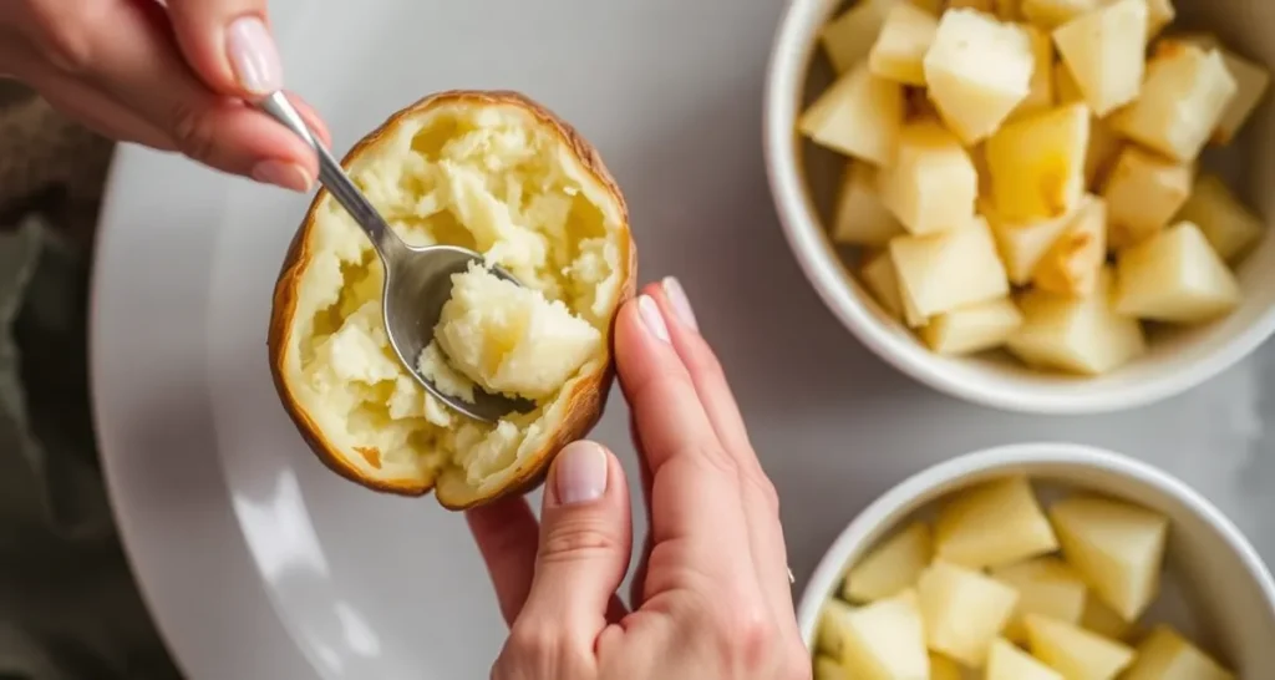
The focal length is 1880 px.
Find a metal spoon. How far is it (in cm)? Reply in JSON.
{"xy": [404, 273], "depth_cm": 42.7}
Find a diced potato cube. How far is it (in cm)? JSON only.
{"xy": [1076, 331], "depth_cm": 46.1}
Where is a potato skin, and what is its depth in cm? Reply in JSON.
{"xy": [577, 401], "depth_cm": 41.7}
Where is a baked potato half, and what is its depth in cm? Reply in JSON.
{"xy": [479, 209], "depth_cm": 43.2}
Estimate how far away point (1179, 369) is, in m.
0.453
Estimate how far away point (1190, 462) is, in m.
0.496
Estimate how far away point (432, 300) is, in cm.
43.3
